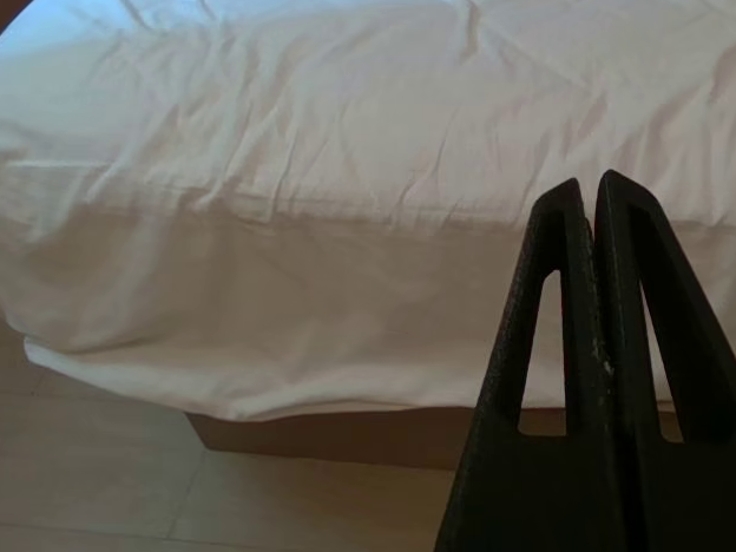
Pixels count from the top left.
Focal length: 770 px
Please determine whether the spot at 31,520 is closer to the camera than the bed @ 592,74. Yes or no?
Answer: no
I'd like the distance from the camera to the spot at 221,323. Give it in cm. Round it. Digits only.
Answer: 81
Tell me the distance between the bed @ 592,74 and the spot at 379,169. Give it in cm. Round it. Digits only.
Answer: 22
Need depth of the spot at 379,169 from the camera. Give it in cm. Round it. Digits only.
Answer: 67
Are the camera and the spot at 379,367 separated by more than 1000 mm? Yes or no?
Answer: no
